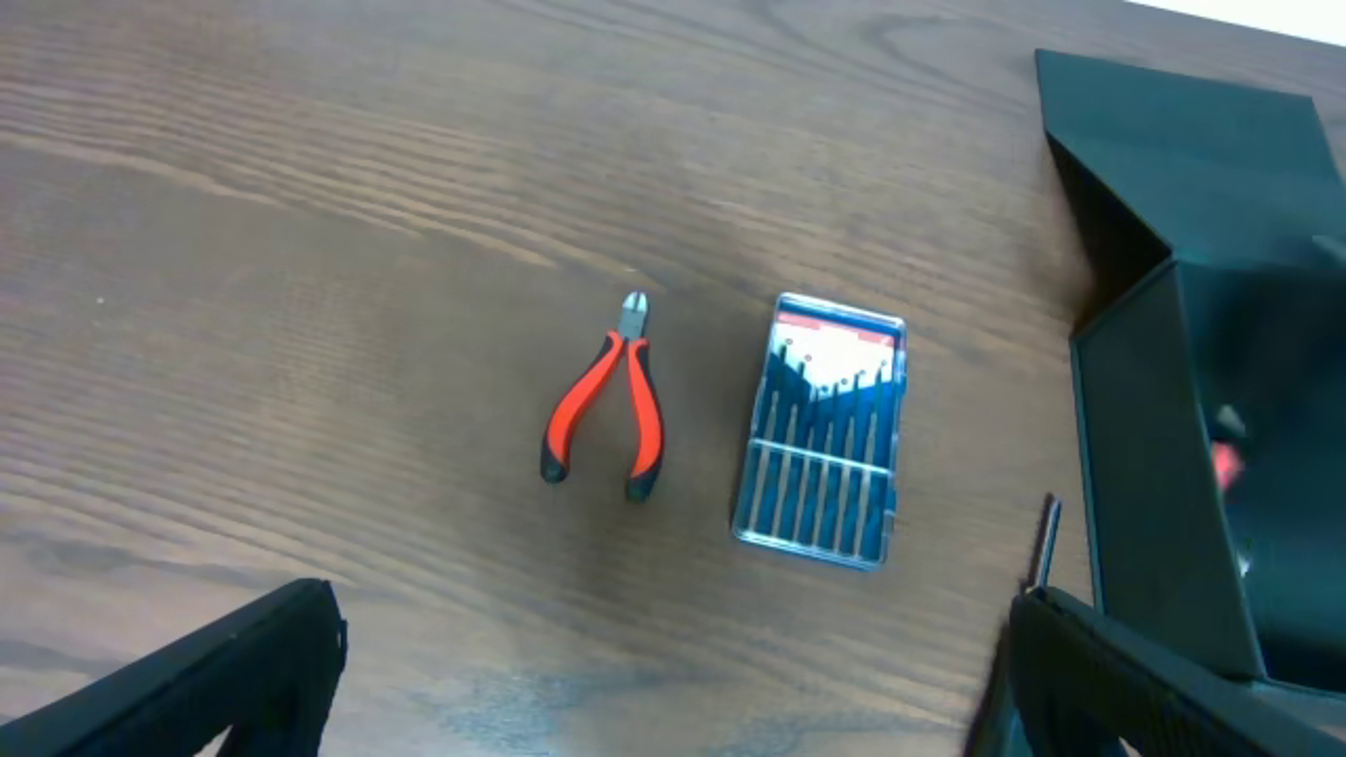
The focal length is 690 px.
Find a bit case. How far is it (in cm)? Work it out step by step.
Location: (823, 430)
Edges: (751, 416), (897, 445)
Apparent span = √((897 - 751)² + (445 - 416)²) = 149 px
Real span ≈ 7.2 cm
Distance from the camera = focal length × real span / apparent span = 690 × 7.2 / 149 = 33.3 cm
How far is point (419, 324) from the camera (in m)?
0.35
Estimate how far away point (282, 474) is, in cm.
31.3
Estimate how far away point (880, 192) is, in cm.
41.2
